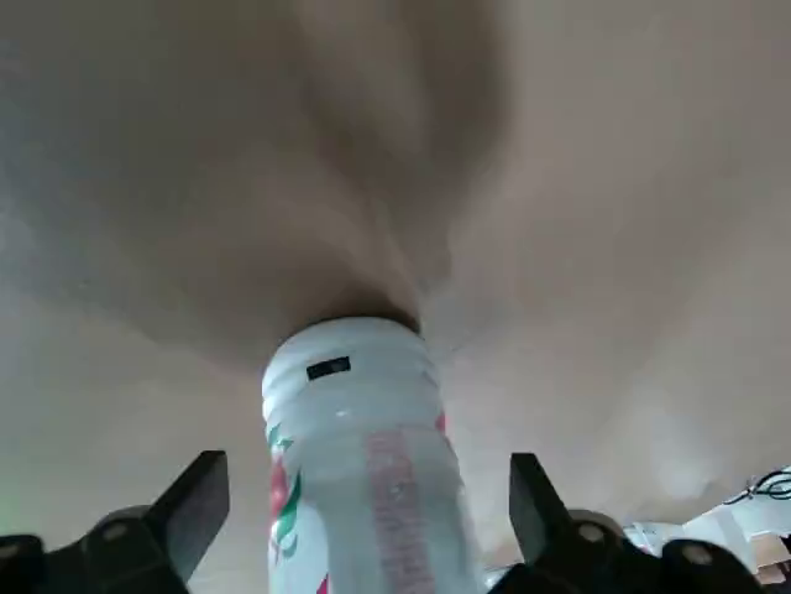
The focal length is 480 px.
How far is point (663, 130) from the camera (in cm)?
12.6
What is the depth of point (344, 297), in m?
0.157
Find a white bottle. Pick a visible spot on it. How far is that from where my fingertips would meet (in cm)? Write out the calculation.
Where the fingertips would meet: at (372, 459), depth ≈ 15.6 cm
White bottle: at (368, 514), depth ≈ 12.6 cm
Forward = object depth - fingertip depth = 12.6 - 15.6 = -3.0 cm
Right of the fingertips ≈ 0.1 cm
Down from the fingertips ≈ 0.5 cm
Distance = √(forward² + right² + down²) = √((-3.0)² + 0.1² + 0.5²) = 3.0 cm
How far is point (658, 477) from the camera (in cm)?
49.8
